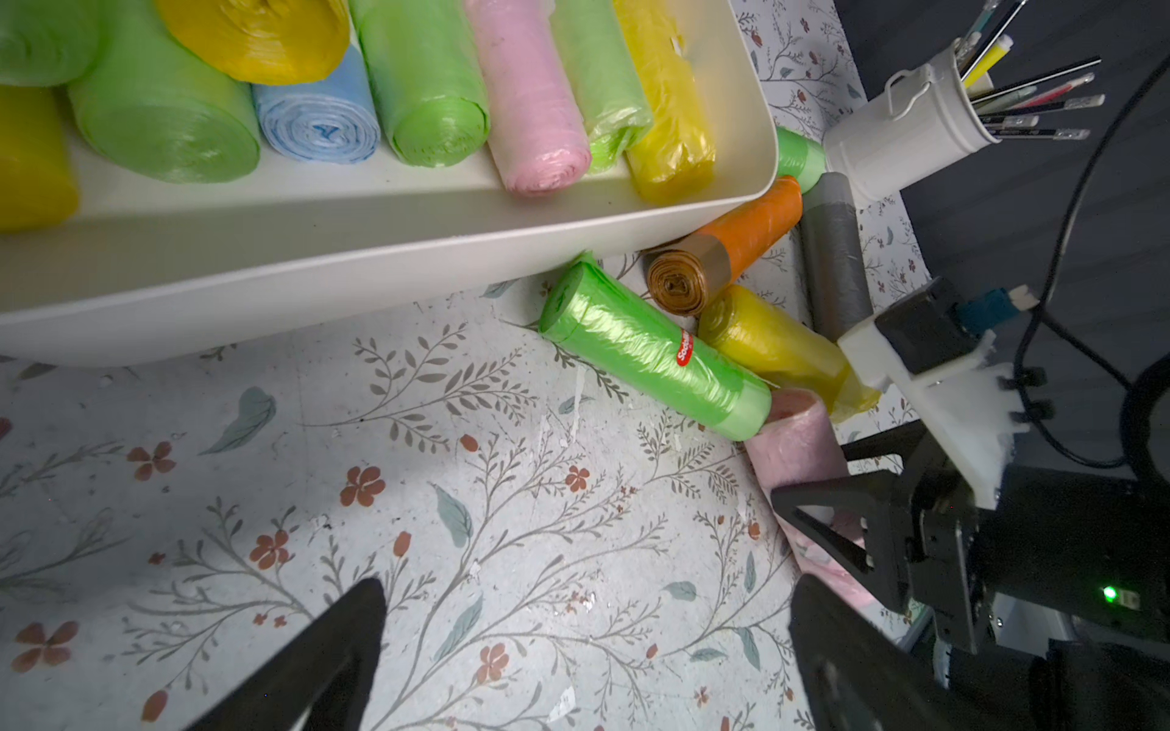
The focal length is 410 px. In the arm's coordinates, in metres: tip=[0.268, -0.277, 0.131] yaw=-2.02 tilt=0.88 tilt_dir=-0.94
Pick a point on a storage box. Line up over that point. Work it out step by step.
Storage box: at (168, 306)
Going straight down, the gripper lands at: (461, 543)
Offset right in the picture ≈ -0.096 m
Offset up in the picture ≈ 0.065 m
Picture right, in the arm's axes = (cos(yaw), sin(yaw)) = (cos(-2.02), sin(-2.02)) = (-0.434, -0.901)
Picture up, in the arm's axes = (-sin(yaw), cos(yaw)) = (0.901, -0.434)
Move = offset right × picture right + offset up × picture up = -0.096 × (-0.434, -0.901) + 0.065 × (0.901, -0.434) = (0.100, 0.058) m
Target = tip + move = (0.268, -0.277) + (0.100, 0.058) = (0.368, -0.219) m
Length of the move = √(0.100² + 0.058²) = 0.116 m
Already lined up (within 0.02 m)? 0.116 ≥ 0.02, so no
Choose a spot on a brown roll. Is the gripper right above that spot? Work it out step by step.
Brown roll: at (696, 265)
Going straight down, the gripper lands at: (461, 543)
Offset right in the picture ≈ 0.115 m
Offset up in the picture ≈ 0.142 m
Picture right, in the arm's axes = (cos(yaw), sin(yaw)) = (cos(-2.02), sin(-2.02)) = (-0.434, -0.901)
Picture up, in the arm's axes = (-sin(yaw), cos(yaw)) = (0.901, -0.434)
Move = offset right × picture right + offset up × picture up = 0.115 × (-0.434, -0.901) + 0.142 × (0.901, -0.434) = (0.078, -0.165) m
Target = tip + move = (0.268, -0.277) + (0.078, -0.165) = (0.346, -0.442) m
Length of the move = √(0.078² + (-0.165)²) = 0.183 m
Lined up (within 0.02 m)? 0.183 ≥ 0.02, so no
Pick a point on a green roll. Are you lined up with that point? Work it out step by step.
Green roll: at (599, 321)
Going straight down, the gripper lands at: (461, 543)
Offset right in the picture ≈ 0.049 m
Offset up in the picture ≈ 0.098 m
Picture right, in the arm's axes = (cos(yaw), sin(yaw)) = (cos(-2.02), sin(-2.02)) = (-0.434, -0.901)
Picture up, in the arm's axes = (-sin(yaw), cos(yaw)) = (0.901, -0.434)
Move = offset right × picture right + offset up × picture up = 0.049 × (-0.434, -0.901) + 0.098 × (0.901, -0.434) = (0.067, -0.087) m
Target = tip + move = (0.268, -0.277) + (0.067, -0.087) = (0.335, -0.364) m
Length of the move = √(0.067² + (-0.087)²) = 0.110 m
Lined up (within 0.02 m)? 0.110 ≥ 0.02, so no
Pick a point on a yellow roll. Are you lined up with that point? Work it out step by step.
Yellow roll: at (270, 41)
Going straight down, the gripper lands at: (461, 543)
Offset right in the picture ≈ -0.090 m
Offset up in the picture ≈ 0.155 m
Picture right, in the arm's axes = (cos(yaw), sin(yaw)) = (cos(-2.02), sin(-2.02)) = (-0.434, -0.901)
Picture up, in the arm's axes = (-sin(yaw), cos(yaw)) = (0.901, -0.434)
Move = offset right × picture right + offset up × picture up = -0.090 × (-0.434, -0.901) + 0.155 × (0.901, -0.434) = (0.179, 0.014) m
Target = tip + move = (0.268, -0.277) + (0.179, 0.014) = (0.447, -0.263) m
Length of the move = √(0.179² + 0.014²) = 0.180 m
Lined up (within 0.02 m)? 0.180 ≥ 0.02, so no
